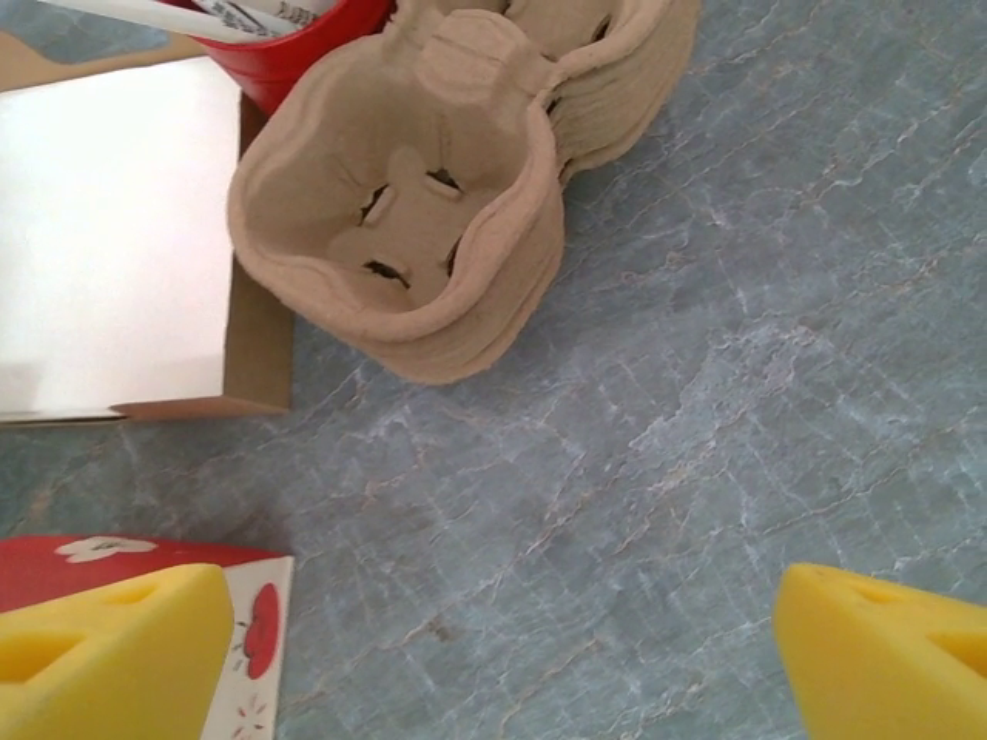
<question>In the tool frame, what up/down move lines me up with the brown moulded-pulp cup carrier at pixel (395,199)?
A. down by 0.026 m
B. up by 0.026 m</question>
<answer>B</answer>
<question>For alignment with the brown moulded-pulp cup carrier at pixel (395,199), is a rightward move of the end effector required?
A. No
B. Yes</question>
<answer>A</answer>
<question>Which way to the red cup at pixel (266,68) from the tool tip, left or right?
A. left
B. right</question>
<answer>A</answer>
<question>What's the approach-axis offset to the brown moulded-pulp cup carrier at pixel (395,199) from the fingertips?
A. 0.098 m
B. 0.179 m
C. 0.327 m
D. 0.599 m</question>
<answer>B</answer>
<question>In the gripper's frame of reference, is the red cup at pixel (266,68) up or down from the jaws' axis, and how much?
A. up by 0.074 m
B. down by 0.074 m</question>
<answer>A</answer>
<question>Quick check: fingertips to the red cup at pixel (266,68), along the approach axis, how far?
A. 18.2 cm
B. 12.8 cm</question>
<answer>A</answer>
